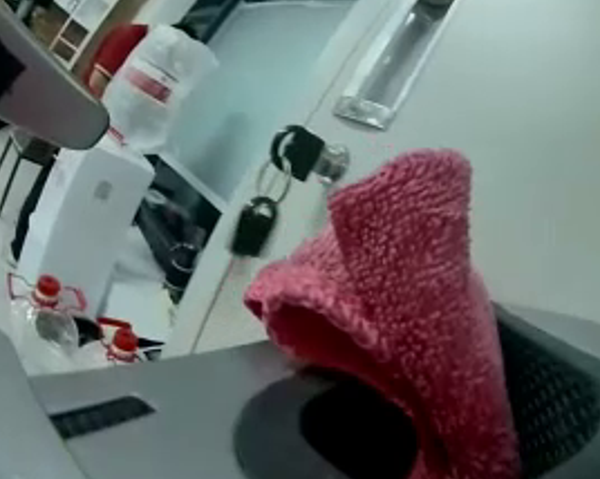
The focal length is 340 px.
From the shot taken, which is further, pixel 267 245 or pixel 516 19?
pixel 267 245

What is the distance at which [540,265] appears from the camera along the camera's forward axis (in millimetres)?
95

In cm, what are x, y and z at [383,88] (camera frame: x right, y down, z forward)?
(3.9, -7.7, 16.1)

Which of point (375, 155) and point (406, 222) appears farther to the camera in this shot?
point (375, 155)

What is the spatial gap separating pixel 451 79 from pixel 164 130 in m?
1.382

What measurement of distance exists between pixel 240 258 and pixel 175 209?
2342 millimetres

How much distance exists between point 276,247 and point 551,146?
13.9 cm

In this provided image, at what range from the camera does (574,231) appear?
88mm

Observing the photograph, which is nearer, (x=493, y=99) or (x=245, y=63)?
(x=493, y=99)

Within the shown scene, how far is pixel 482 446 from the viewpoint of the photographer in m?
0.073

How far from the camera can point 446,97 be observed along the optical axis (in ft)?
0.439

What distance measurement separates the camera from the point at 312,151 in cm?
15.5

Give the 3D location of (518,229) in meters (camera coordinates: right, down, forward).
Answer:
(0.074, 0.000, 0.103)

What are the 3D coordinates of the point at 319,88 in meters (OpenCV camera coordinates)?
(0.007, -0.089, 0.197)

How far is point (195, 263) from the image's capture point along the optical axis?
1.492 meters

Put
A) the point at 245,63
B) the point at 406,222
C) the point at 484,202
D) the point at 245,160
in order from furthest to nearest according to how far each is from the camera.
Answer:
the point at 245,63 → the point at 245,160 → the point at 484,202 → the point at 406,222

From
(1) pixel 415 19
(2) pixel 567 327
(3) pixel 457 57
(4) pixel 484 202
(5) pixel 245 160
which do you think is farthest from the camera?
(5) pixel 245 160

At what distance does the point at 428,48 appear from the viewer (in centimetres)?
14.7

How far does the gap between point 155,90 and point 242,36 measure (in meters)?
1.279

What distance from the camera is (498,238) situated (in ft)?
0.353

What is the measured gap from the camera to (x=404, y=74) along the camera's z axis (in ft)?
0.505

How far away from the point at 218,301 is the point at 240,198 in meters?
0.060

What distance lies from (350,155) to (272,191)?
53 mm
